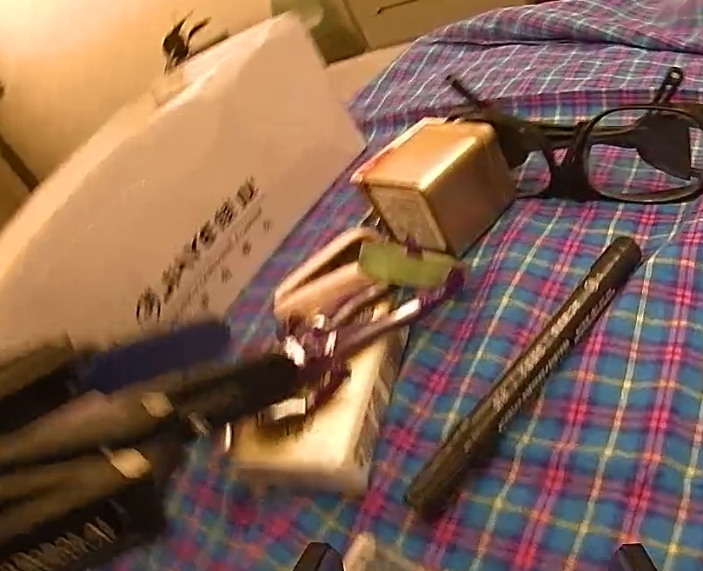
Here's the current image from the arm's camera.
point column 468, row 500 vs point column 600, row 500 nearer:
Point column 600, row 500.
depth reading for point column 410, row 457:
18.2 centimeters.
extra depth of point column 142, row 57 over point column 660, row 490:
265.1 centimeters.
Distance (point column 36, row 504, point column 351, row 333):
12.8 centimeters.
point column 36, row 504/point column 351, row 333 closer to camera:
Point column 36, row 504.
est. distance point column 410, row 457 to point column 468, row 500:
2.9 centimeters.
